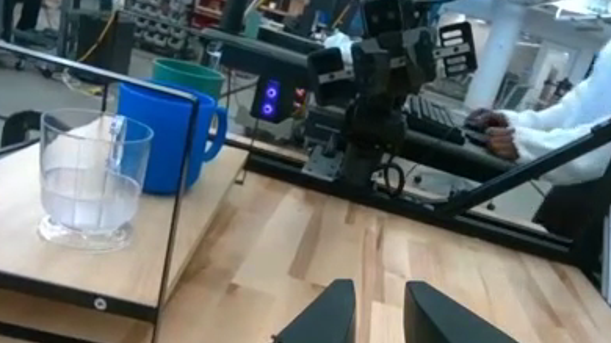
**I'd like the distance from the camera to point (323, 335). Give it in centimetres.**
Approximately 7.6 centimetres

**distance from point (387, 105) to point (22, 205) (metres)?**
Approximately 0.487 metres

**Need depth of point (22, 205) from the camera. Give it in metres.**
Approximately 0.393 metres

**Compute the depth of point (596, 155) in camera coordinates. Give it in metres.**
Approximately 0.775 metres

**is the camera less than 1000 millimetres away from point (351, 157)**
Yes

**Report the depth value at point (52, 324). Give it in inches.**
Approximately 13.3 inches

